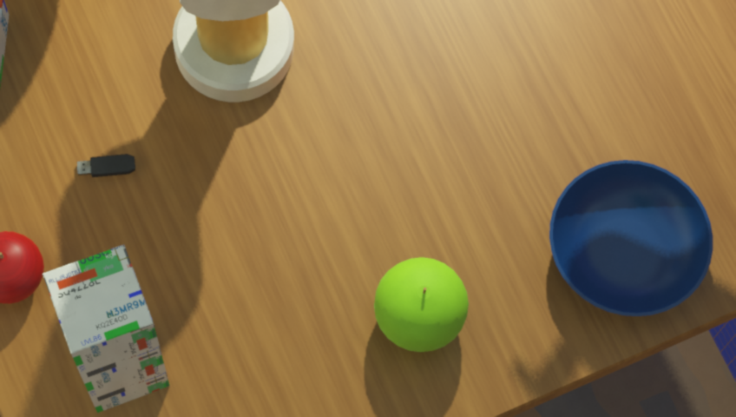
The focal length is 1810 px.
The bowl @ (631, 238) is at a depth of 1.61 m.
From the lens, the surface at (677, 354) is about 2.39 m away.
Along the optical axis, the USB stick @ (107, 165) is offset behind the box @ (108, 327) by 0.25 m.
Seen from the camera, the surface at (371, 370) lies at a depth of 1.57 m.
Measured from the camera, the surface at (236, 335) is 1.57 m away.
